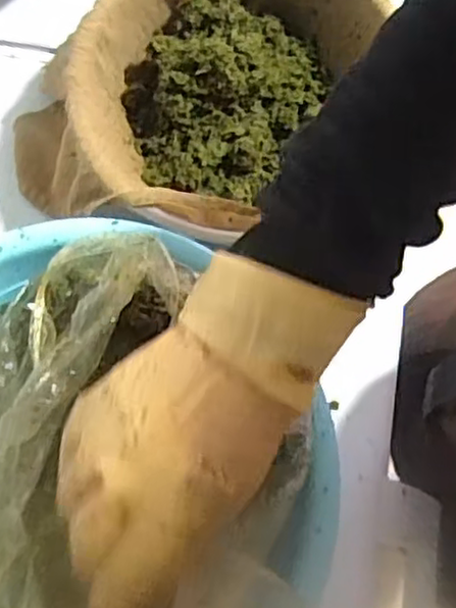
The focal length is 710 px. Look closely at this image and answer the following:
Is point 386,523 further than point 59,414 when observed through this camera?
Yes

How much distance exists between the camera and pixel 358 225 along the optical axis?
0.373 metres

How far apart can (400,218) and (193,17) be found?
353 mm

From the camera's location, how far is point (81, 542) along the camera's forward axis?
368 mm

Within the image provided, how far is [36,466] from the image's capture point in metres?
0.485

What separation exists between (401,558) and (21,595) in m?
0.331

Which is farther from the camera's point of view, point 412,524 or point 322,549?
point 412,524

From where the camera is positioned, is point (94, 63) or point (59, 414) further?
point (94, 63)

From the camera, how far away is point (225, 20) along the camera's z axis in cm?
63.1

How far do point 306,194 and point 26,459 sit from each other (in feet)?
0.840

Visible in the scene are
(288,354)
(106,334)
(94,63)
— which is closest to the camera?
(288,354)

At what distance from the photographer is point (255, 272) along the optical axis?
0.365 metres

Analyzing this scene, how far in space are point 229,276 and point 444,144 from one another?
13.0cm

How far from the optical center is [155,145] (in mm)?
638

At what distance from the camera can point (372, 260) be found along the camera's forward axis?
377mm

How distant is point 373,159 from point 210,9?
0.341 metres

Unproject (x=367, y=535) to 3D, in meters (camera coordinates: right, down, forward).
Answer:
(0.111, 0.179, 0.624)

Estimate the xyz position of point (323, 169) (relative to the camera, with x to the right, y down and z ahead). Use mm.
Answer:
(49, -70, 364)

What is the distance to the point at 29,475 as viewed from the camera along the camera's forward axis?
1.575ft

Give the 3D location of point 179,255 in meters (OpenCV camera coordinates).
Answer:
(-0.036, -0.037, 0.518)

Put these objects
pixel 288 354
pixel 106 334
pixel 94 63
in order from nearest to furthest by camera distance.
pixel 288 354
pixel 106 334
pixel 94 63

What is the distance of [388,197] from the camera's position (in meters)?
0.371

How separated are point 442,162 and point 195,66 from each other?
0.974 feet
